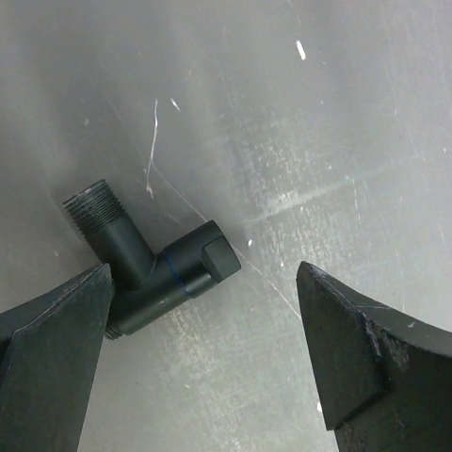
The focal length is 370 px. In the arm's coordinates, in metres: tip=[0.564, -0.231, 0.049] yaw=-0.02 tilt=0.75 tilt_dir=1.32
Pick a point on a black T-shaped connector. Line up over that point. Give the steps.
Black T-shaped connector: pixel (149, 268)
Spot straight below the gripper: (203, 273)
Offset right in the image ≈ -0.021 m
Offset up in the image ≈ 0.003 m
Image right, in the arm's axes = (cos(yaw), sin(yaw)) = (cos(-0.02), sin(-0.02)) = (1.000, -0.020)
Image up, in the arm's axes = (-sin(yaw), cos(yaw)) = (0.020, 1.000)
Move = offset right × image right + offset up × image up = -0.021 × (1.000, -0.020) + 0.003 × (0.020, 1.000) = (-0.021, 0.003) m
Goal = tip + move = (0.564, -0.231) + (-0.021, 0.003) = (0.543, -0.228) m
Length of the move = √((-0.021)² + 0.003²) = 0.021 m
Lined up before the move (within 0.02 m)? 0.021 ≥ 0.02, so no
